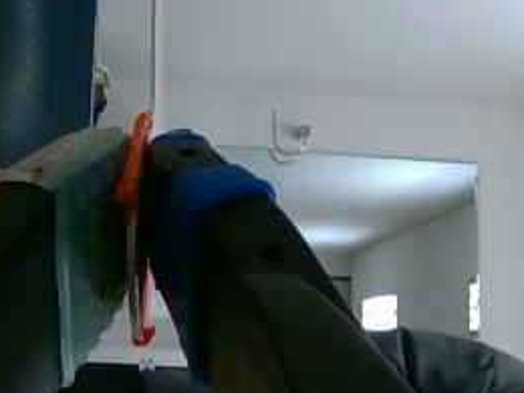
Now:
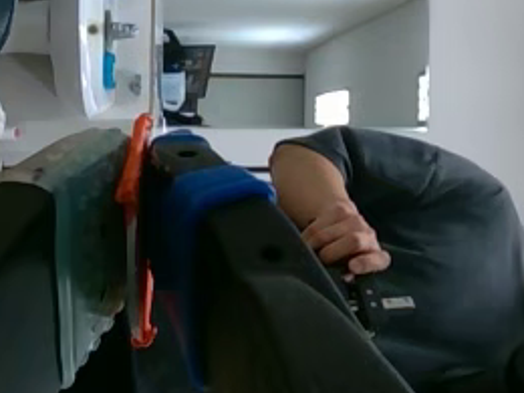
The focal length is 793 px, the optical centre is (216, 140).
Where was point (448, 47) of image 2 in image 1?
[499, 256]
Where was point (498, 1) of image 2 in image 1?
out of view
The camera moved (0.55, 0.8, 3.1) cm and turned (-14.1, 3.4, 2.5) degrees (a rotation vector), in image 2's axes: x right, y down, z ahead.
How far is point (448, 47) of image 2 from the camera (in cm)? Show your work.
In image 1: (499, 256)
Lens distortion: small
Without the rotation = (499, 256) rotated by (14.1, -3.4, -2.5) degrees = (446, 48)
Shift in x = 446 - 448 = -2 px, too small to triangulate
Depth by eye ≈ 264.3 cm
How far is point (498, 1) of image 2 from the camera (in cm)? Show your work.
In image 1: out of view, so can't triangulate
Depth by eye ≈ 263.4 cm
